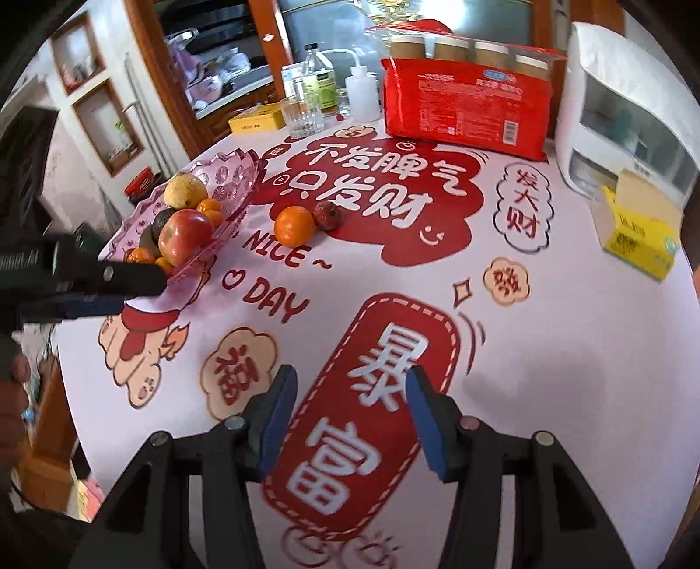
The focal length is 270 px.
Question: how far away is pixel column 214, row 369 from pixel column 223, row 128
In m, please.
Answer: 1.554 meters.

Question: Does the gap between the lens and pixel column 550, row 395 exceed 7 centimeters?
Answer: Yes.

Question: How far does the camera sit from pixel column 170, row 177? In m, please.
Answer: 1.241 meters.

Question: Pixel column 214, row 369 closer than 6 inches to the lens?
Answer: No.

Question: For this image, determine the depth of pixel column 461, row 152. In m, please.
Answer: 0.367 meters.

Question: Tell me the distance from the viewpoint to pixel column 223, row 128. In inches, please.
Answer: 46.5 inches.

